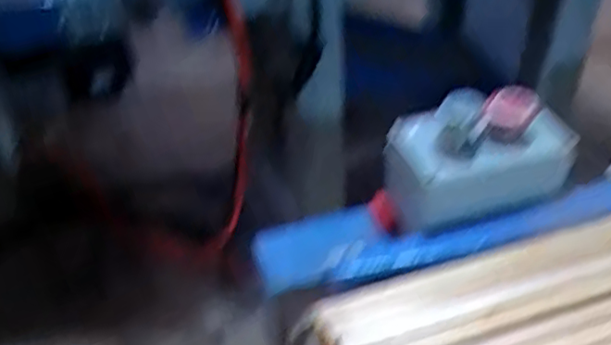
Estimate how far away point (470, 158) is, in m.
0.478
